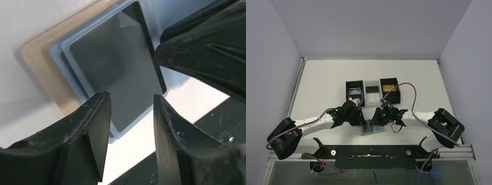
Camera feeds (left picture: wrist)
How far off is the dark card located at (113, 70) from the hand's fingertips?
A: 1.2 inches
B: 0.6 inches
A
